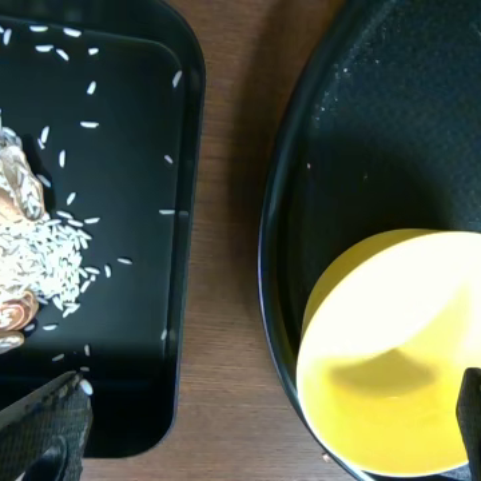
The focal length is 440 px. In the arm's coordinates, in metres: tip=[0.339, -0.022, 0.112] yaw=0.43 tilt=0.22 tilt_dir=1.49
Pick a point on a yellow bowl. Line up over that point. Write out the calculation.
Yellow bowl: at (432, 305)
Where the gripper would land: (248, 244)
Gap right in the image ≈ 0.093 m
Gap up in the image ≈ -0.032 m
Image right, in the arm's axes = (cos(yaw), sin(yaw)) = (cos(0.43), sin(0.43)) = (0.909, 0.417)
Image up, in the arm's axes = (-sin(yaw), cos(yaw)) = (-0.417, 0.909)
Move = gap right · image right + gap up · image up = 0.093 · (0.909, 0.417) + (-0.032) · (-0.417, 0.909) = (0.098, 0.010) m
Goal = tip + move = (0.339, -0.022) + (0.098, 0.010) = (0.437, -0.012) m
Length of the move = √(0.098² + 0.010²) = 0.099 m
Lined up before moving (within 0.02 m)? 0.099 ≥ 0.02, so no
